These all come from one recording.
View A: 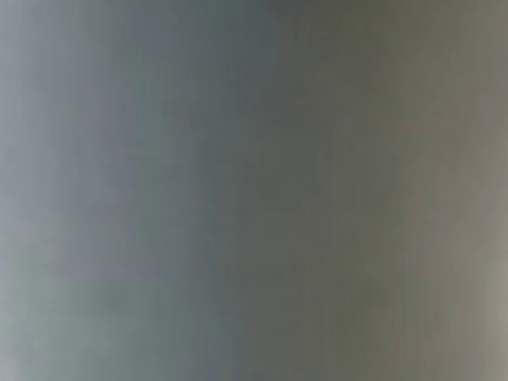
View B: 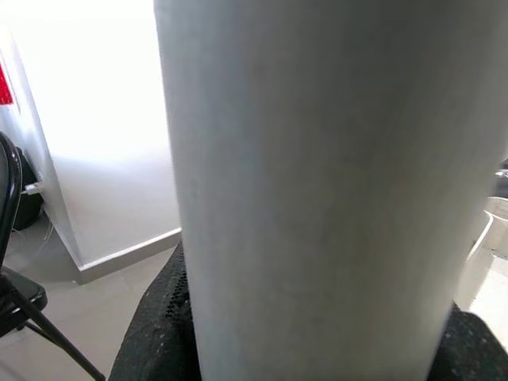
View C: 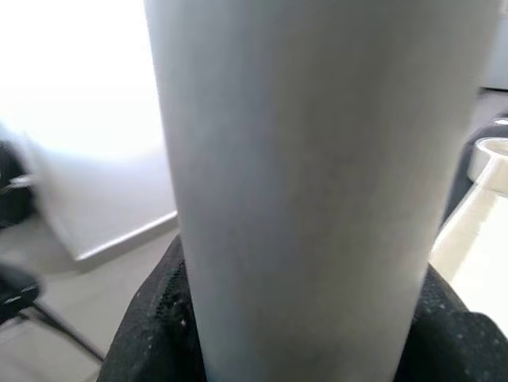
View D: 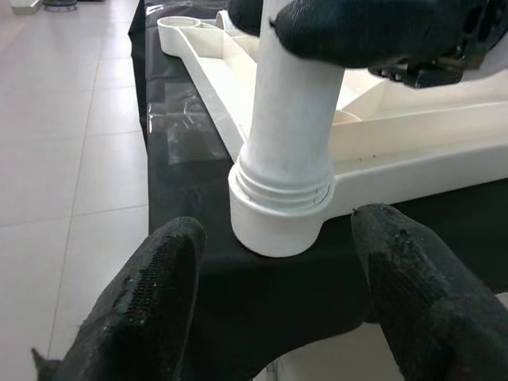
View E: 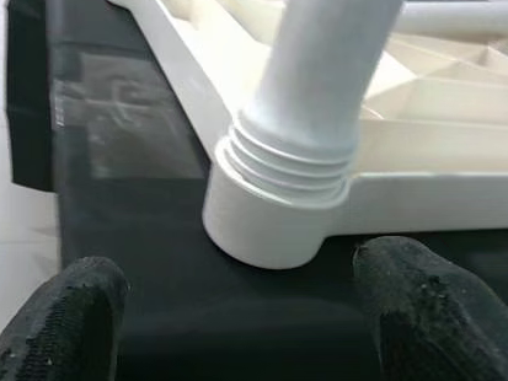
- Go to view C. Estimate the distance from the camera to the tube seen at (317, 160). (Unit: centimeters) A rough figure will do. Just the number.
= 5
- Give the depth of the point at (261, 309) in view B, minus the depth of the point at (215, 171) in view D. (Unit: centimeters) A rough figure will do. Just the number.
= -20
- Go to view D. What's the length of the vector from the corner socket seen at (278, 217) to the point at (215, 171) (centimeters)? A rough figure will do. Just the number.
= 11
